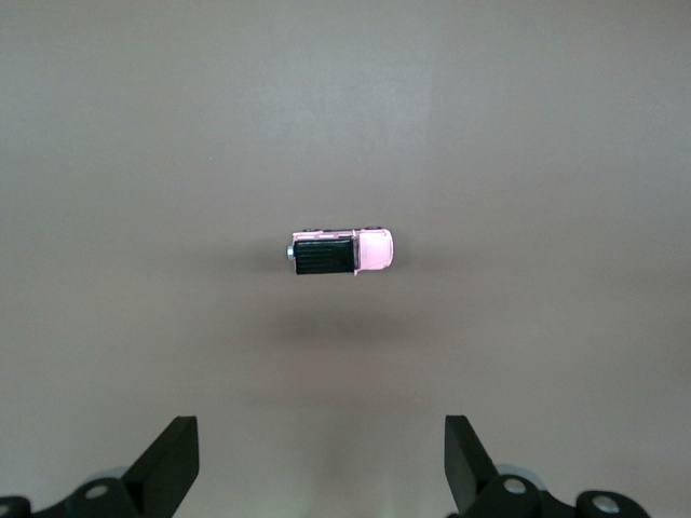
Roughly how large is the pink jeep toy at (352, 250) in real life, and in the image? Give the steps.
Actual span ≈ 13.2 cm
Edge pixels: (287, 253), (393, 249)
Span in the image = √((393 - 287)² + (253 - 249)²) = 106 px
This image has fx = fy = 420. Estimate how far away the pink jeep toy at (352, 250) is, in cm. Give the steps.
Depth = focal length · actual span / span in the image = 420 · 13.2 / 106 = 52.3 cm
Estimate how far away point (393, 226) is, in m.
0.546
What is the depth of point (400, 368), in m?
0.591
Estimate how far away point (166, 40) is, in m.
0.492
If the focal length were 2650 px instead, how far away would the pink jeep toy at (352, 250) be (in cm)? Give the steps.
Depth = focal length · actual span / span in the image = 2650 · 13.2 / 106 = 330.0 cm
